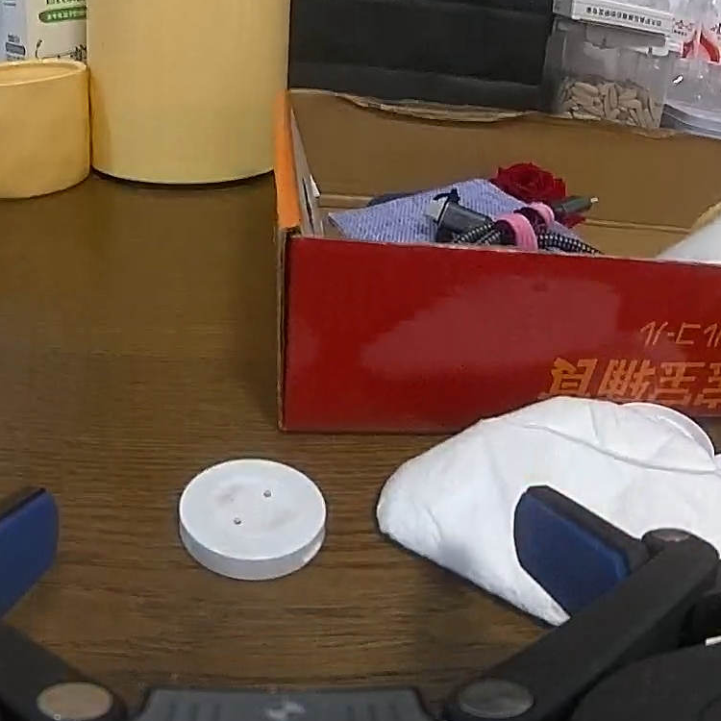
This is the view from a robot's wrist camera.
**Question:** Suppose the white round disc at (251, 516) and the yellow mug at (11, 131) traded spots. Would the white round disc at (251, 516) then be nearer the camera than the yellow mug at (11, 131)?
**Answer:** no

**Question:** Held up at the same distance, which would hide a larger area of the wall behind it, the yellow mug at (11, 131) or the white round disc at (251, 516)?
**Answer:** the yellow mug

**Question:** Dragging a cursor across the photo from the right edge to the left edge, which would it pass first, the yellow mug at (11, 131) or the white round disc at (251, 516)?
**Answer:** the white round disc

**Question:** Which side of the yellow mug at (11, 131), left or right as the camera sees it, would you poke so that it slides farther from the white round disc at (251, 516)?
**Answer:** right

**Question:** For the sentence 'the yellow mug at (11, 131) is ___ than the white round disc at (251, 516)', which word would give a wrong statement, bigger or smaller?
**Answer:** smaller

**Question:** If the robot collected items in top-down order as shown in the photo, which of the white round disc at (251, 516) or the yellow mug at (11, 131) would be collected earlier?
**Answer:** the yellow mug

